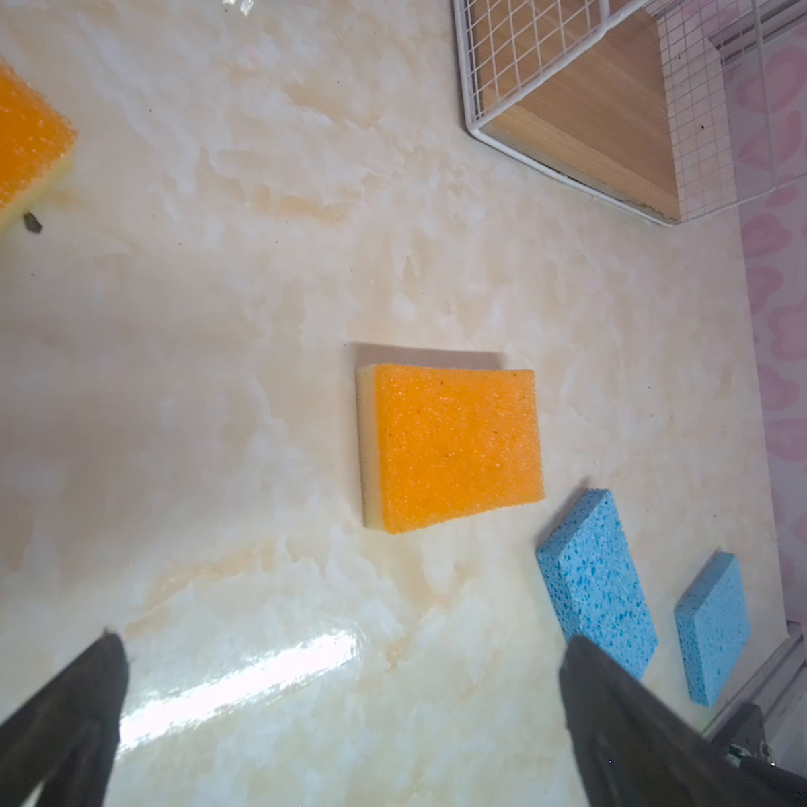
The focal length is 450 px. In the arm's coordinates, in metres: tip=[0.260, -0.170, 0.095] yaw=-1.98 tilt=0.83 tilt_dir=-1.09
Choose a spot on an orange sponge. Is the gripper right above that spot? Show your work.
Orange sponge: at (448, 430)
Spot straight below the gripper: (198, 583)
Error right in the picture ≈ 0.111 m
Error up in the picture ≈ 0.056 m
Picture right, in the arm's axes = (cos(yaw), sin(yaw)) = (cos(-1.98), sin(-1.98)) = (-0.398, -0.917)
Picture up, in the arm's axes = (-sin(yaw), cos(yaw)) = (0.917, -0.398)
Move = error right × picture right + error up × picture up = 0.111 × (-0.398, -0.917) + 0.056 × (0.917, -0.398) = (0.007, -0.124) m
New position = tip + move = (0.260, -0.170) + (0.007, -0.124) = (0.267, -0.294) m
Distance to move = √(0.007² + (-0.124)²) = 0.124 m
Lined up (within 0.02 m)? 0.124 ≥ 0.02, so no
